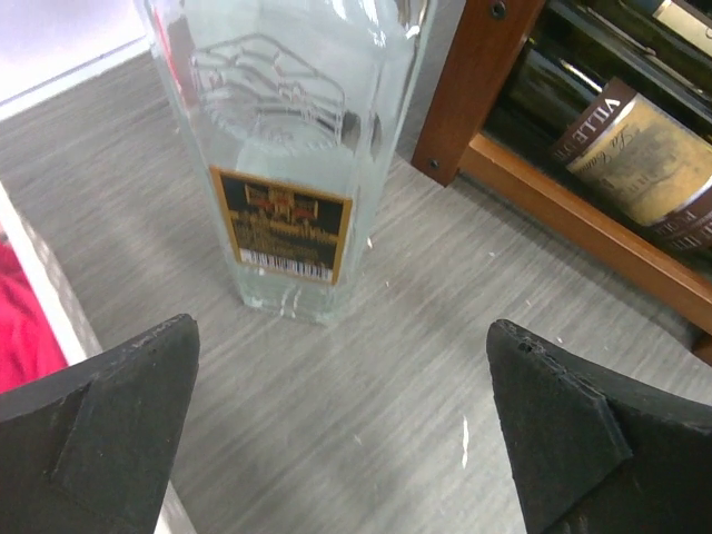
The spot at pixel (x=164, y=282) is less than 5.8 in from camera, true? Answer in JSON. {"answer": false}
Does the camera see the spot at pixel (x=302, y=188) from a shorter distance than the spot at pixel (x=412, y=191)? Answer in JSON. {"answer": true}
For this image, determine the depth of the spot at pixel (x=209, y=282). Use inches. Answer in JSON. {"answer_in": 10.6}
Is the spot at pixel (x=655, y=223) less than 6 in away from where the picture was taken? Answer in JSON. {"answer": false}
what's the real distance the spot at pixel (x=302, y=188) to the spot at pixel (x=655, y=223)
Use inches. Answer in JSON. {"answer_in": 8.9}
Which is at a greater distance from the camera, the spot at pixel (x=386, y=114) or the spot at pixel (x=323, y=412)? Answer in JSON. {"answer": "spot at pixel (x=323, y=412)"}
